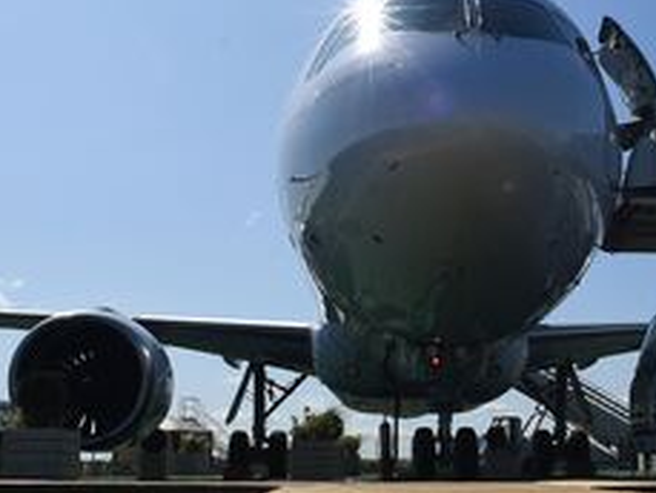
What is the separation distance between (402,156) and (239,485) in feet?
7.87

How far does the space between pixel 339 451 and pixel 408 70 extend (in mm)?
5817

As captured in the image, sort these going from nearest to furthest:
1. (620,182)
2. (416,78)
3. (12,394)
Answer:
1. (416,78)
2. (620,182)
3. (12,394)

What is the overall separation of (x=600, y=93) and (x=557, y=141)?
55.2 inches

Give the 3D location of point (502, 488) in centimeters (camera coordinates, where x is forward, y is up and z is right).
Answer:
(600, -126, 91)

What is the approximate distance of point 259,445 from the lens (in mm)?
15720

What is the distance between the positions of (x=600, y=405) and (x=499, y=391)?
18030mm

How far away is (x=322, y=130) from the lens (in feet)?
28.7

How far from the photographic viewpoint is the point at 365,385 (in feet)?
41.7

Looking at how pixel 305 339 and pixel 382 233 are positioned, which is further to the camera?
pixel 305 339

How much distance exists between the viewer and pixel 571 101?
8576 millimetres

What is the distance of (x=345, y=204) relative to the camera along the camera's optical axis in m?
8.54

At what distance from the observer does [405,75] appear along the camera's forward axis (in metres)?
8.26

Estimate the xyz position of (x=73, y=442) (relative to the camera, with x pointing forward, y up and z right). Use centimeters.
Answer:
(1112, -177, -223)

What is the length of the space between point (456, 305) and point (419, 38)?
80.7 inches

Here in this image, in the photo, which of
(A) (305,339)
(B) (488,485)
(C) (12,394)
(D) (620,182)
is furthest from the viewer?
(A) (305,339)

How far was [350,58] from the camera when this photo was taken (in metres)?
8.90

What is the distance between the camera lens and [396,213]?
26.9 ft

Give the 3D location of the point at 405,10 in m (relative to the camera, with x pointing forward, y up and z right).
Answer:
(9.20, 1.87, 0.61)

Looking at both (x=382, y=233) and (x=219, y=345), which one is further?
(x=219, y=345)

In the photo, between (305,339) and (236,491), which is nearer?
(236,491)

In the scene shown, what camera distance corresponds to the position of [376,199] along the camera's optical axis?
8247mm

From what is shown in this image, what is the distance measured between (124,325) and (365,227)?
169 inches
